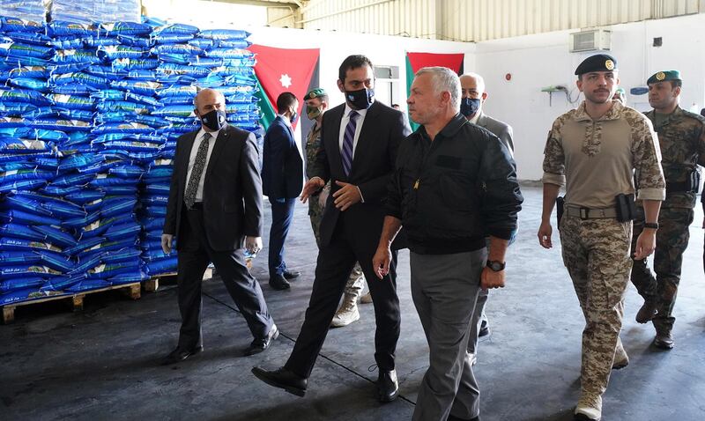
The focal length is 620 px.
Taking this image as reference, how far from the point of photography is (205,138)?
13.0ft

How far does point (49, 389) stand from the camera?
3541 mm

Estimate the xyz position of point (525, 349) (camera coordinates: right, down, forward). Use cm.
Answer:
(113, 90, 401)

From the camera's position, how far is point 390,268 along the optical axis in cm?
331

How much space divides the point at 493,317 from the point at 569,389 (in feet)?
4.38

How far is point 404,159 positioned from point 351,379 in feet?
4.89

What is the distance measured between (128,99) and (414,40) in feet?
30.0

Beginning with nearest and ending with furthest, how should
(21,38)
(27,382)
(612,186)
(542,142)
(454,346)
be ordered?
(454,346), (612,186), (27,382), (21,38), (542,142)

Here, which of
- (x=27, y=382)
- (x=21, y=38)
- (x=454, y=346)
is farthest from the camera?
(x=21, y=38)

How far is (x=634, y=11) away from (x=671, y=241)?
29.1ft

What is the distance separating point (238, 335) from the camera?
443 cm

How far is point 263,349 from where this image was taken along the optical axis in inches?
160

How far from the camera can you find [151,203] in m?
5.41

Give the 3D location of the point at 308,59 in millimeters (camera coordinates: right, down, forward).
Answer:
(-825, -2859, 11664)

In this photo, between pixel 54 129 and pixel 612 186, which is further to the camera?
pixel 54 129

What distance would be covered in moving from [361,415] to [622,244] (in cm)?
155

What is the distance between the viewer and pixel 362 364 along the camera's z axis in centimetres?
382

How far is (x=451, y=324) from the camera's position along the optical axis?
8.34 feet

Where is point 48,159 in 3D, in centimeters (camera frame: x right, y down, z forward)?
(-236, -39, 479)

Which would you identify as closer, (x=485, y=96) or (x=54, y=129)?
(x=485, y=96)

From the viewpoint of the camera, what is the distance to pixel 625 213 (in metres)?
3.01

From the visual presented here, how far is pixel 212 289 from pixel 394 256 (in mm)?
2741

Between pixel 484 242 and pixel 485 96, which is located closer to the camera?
pixel 484 242
